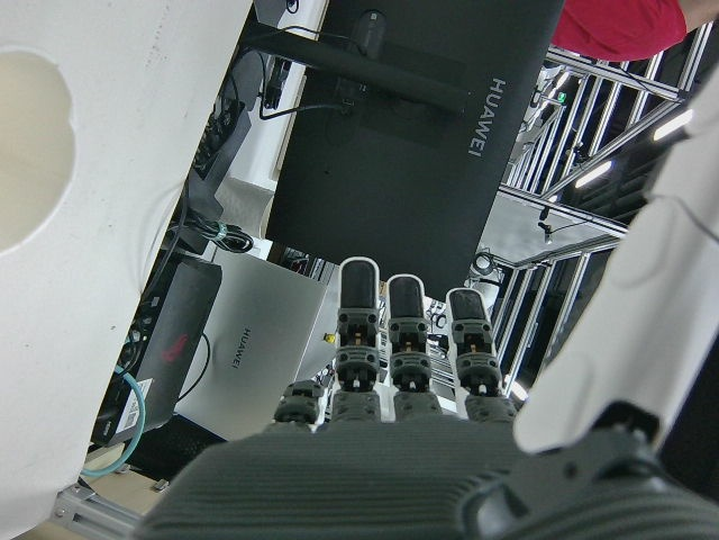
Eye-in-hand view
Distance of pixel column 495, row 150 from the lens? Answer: 739 mm.
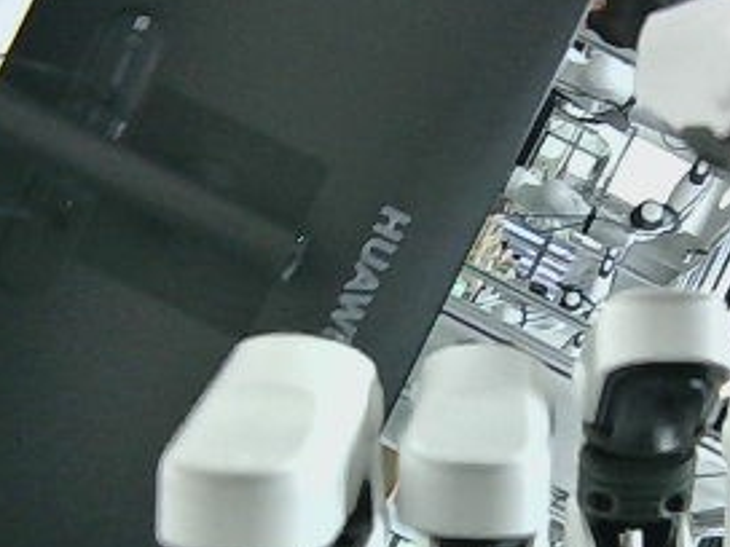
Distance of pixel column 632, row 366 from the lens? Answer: 183 mm.
